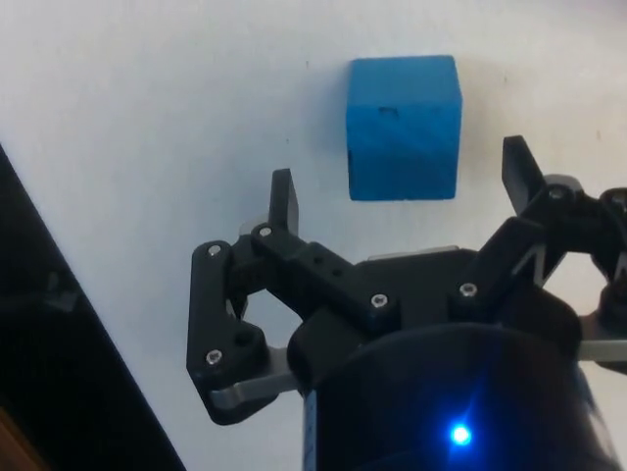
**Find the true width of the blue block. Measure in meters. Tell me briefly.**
The real-world width of the blue block is close to 0.046 metres.

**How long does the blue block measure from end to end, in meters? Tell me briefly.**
In real life, the blue block is about 0.068 metres long.

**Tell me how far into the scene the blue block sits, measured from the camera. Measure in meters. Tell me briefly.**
The estimated depth of the blue block from the camera is 0.245 metres.

